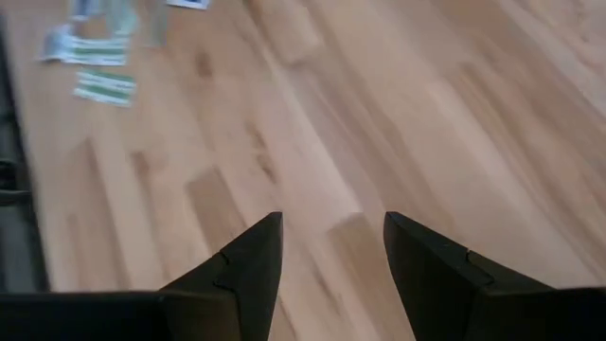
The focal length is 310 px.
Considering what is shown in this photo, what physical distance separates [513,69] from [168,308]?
25.5 centimetres

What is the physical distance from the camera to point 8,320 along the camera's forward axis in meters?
0.035

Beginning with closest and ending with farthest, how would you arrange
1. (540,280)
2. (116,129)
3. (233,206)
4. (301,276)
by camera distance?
(540,280), (301,276), (233,206), (116,129)

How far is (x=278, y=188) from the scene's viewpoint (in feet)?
0.827

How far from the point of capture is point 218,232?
0.262 m

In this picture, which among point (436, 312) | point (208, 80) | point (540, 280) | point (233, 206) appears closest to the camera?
point (436, 312)

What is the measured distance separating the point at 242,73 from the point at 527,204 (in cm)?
25.0

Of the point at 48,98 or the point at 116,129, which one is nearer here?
the point at 116,129

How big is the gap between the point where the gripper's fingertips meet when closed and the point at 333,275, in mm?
129

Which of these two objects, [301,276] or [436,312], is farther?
[301,276]

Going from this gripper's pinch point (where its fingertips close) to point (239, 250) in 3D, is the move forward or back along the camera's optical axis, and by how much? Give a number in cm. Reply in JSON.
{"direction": "back", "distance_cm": 3.4}

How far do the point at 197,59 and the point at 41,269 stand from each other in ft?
0.910

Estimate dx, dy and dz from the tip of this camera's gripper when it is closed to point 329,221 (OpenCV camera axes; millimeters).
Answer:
(5, 20, 124)

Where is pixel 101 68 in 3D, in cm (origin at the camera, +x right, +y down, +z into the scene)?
(-24.2, -11.9, 35.4)

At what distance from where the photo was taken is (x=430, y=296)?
0.242 ft

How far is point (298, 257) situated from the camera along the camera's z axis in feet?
0.772

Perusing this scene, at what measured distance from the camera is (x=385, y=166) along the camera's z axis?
228mm

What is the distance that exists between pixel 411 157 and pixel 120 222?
27.8cm

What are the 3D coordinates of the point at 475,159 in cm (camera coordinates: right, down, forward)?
(11.5, -0.7, 21.0)

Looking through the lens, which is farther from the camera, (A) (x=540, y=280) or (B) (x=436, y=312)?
(A) (x=540, y=280)

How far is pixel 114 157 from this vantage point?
0.320 meters

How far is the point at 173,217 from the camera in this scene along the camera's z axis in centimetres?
28.0

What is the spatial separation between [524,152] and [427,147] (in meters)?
0.060

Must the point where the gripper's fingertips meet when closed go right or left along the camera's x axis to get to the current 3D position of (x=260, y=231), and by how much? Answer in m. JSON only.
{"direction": "left", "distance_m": 0.024}

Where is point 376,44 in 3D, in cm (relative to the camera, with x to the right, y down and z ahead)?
(5.6, -10.3, 25.1)

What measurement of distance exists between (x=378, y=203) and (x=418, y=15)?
0.154 m

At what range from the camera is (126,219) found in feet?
0.978
